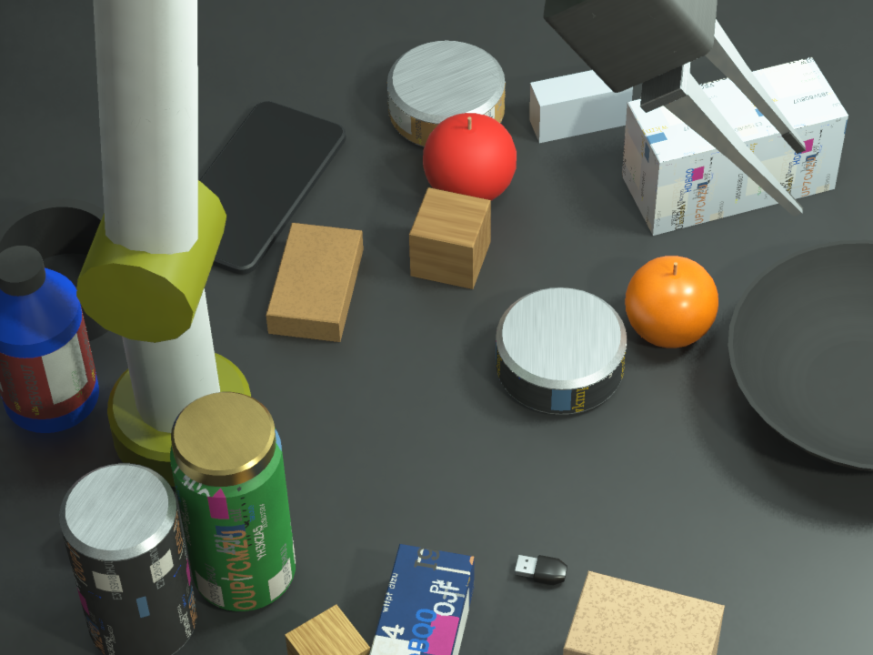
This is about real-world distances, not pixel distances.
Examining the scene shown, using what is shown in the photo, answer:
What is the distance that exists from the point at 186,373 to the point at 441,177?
26.7 cm

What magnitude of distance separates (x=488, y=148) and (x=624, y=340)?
6.91 inches

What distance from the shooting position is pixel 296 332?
143.9 cm

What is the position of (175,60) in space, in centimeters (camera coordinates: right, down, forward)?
(-13.4, -13.7, 110.5)

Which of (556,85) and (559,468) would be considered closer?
(559,468)

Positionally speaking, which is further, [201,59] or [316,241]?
[201,59]

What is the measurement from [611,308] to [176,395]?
29.4 cm

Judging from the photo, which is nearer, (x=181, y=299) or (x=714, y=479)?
(x=181, y=299)

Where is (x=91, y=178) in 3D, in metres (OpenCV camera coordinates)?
(-0.247, -0.106, 1.539)

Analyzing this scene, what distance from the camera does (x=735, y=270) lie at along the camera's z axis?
4.838 feet

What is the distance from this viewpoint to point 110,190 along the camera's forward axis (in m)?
1.189

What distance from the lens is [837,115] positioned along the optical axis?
1.462 m

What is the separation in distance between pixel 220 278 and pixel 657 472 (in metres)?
0.333

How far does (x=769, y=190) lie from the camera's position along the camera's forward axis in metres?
1.077

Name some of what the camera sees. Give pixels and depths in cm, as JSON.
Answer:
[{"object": "cube", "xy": [450, 237], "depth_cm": 143.8}]

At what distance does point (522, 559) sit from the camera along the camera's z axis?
4.334 feet

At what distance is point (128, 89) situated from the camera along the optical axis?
3.658 ft

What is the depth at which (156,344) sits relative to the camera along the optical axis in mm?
1282
